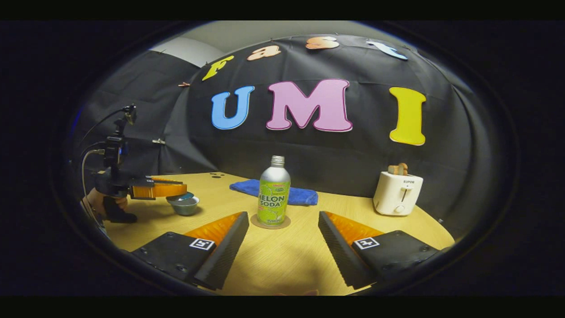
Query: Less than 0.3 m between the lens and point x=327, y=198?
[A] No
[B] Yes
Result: A
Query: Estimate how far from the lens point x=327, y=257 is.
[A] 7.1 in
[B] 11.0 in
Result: A
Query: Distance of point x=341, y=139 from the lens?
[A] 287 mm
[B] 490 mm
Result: B
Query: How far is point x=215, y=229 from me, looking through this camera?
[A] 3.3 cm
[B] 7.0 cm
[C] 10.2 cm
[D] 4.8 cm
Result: C
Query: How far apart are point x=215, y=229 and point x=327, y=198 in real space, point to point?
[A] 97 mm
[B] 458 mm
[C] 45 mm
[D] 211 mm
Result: B
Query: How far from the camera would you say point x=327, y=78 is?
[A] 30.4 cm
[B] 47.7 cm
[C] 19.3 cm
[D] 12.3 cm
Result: B
